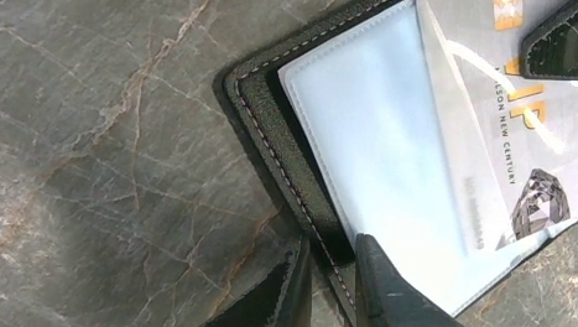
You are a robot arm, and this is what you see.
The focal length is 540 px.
[INFO] camera-to-whitish printed credit card @ (505, 130) distance: 0.162 meters.
[INFO] pixel (253, 126) distance from viewpoint: 0.141 meters.
[INFO] viewer distance to pixel (425, 20): 0.150 meters.
[INFO] pixel (60, 51) depth value: 0.126 meters.
[INFO] pixel (566, 138) range from camera: 0.170 meters.
[INFO] pixel (298, 190) depth: 0.148 meters.
[INFO] straight-line distance the whitish printed credit card @ (505, 130) to pixel (253, 126): 0.080 meters.
[INFO] d(pixel (60, 51), pixel (298, 190)): 0.067 meters.
